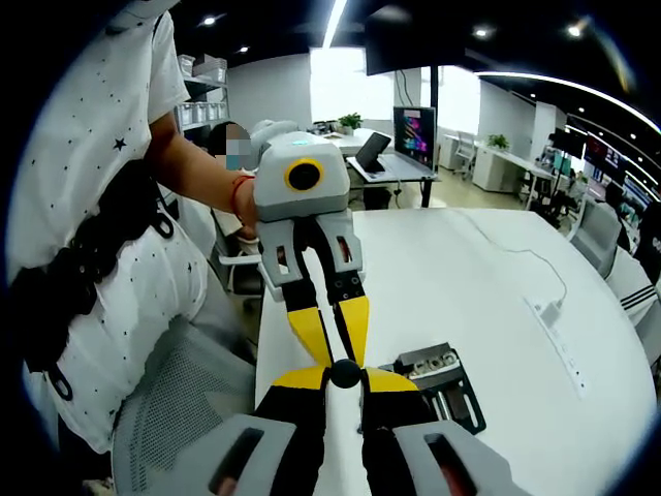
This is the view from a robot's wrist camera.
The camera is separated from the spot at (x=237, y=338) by 35 cm.
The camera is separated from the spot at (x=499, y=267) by 46 cm.
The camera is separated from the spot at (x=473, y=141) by 291 cm.
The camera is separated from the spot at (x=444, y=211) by 69 cm.
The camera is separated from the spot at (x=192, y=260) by 24 cm.
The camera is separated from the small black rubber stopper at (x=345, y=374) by 11 cm.
